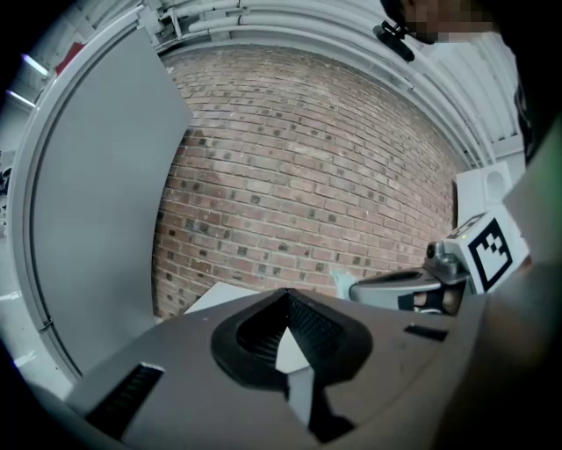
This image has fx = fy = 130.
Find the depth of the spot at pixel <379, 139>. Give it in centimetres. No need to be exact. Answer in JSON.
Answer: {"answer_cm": 62}
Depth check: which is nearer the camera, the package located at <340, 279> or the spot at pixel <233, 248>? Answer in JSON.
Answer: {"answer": "package located at <340, 279>"}
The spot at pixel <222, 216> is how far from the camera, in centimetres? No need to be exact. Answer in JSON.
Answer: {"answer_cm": 55}
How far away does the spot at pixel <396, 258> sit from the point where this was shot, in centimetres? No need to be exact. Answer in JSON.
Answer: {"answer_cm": 63}
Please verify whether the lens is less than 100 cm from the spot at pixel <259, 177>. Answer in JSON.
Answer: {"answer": true}
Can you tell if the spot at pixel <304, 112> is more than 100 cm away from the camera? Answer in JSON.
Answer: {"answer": false}
